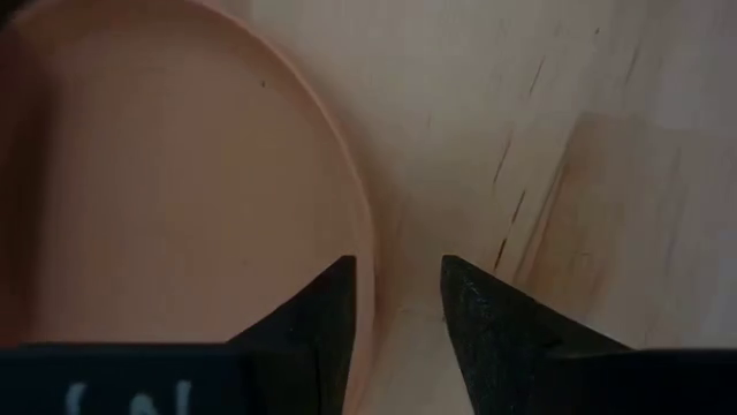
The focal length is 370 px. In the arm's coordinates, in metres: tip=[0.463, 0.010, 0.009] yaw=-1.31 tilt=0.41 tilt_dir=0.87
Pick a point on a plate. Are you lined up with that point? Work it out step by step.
Plate: at (207, 196)
Where the gripper would land: (407, 274)
Error right in the picture ≈ -0.069 m
Error up in the picture ≈ 0.025 m
Picture right, in the arm's axes = (cos(yaw), sin(yaw)) = (cos(-1.31), sin(-1.31)) = (0.258, -0.966)
Picture up, in the arm's axes = (-sin(yaw), cos(yaw)) = (0.966, 0.258)
Move = error right × picture right + error up × picture up = -0.069 × (0.258, -0.966) + 0.025 × (0.966, 0.258) = (0.006, 0.073) m
Target = tip + move = (0.463, 0.010) + (0.006, 0.073) = (0.469, 0.083) m
Length of the move = √(0.006² + 0.073²) = 0.073 m
Lined up (within 0.02 m)? 0.073 ≥ 0.02, so no
